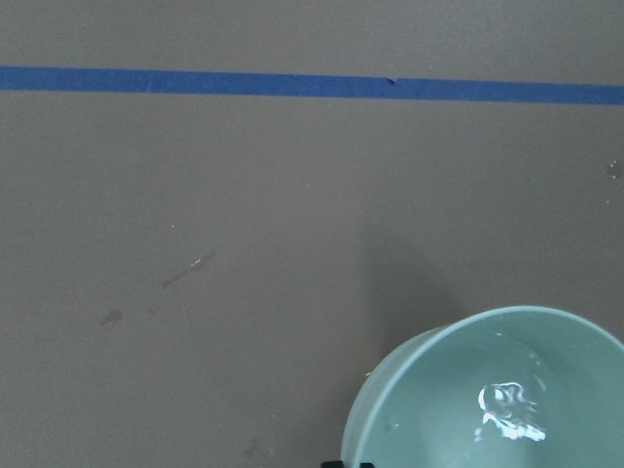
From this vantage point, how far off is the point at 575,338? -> ~18.2 centimetres
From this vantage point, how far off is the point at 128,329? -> ~19.5 centimetres
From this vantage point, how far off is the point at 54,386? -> ~18.9 centimetres
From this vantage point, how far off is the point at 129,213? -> ~19.8 centimetres
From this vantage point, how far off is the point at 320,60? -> ~21.4 centimetres
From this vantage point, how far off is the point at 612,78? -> ~23.8 centimetres
